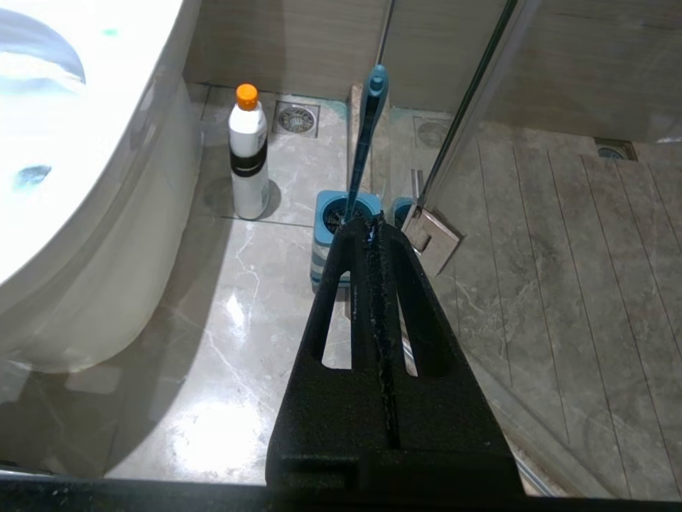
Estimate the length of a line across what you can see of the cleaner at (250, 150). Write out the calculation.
True span ≈ 6.2 cm
Edge pixels: (230, 152), (267, 150)
Span in the image = √((267 - 230)² + (152 - 150)²) = 37 px
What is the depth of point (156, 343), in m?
0.741
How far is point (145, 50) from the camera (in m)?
0.501
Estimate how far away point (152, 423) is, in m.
0.683
